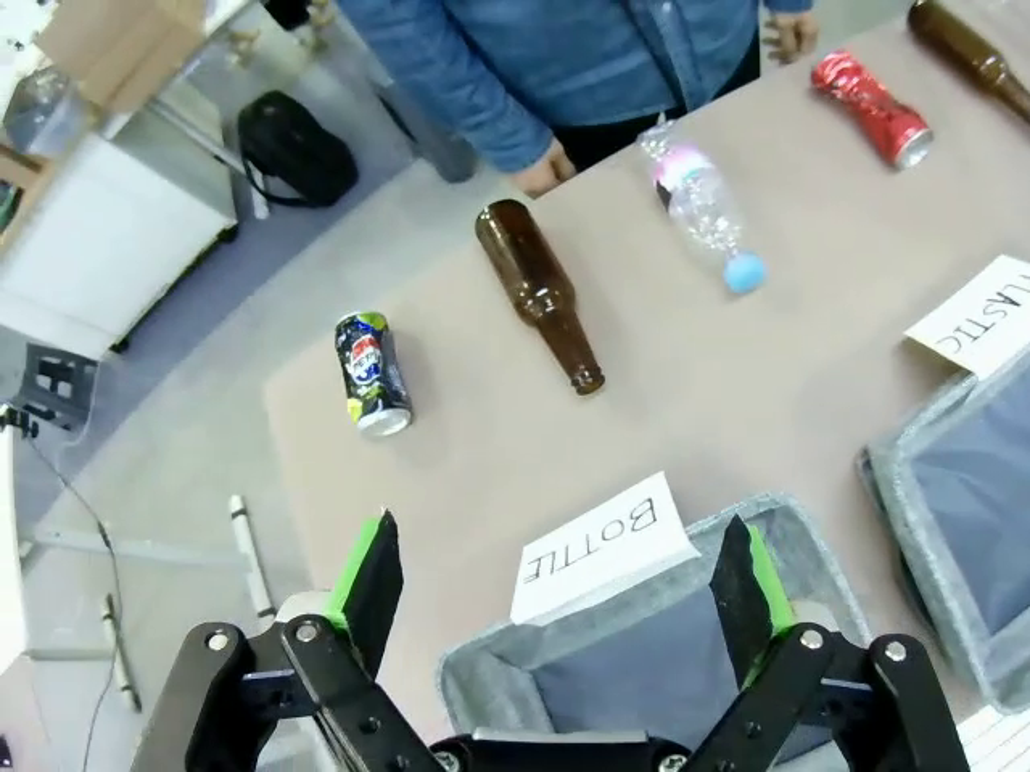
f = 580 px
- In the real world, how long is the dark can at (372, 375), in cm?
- ~12cm
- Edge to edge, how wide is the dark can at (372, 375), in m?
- ~0.05m
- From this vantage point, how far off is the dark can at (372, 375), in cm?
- ~52cm
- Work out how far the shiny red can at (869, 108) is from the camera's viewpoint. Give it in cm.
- ~41cm
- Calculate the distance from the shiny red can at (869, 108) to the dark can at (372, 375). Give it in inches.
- ~20in
